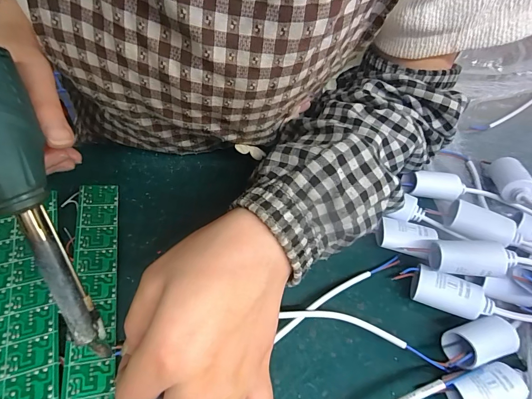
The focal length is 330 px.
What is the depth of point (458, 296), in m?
0.236
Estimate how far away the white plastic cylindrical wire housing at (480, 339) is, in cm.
23.3
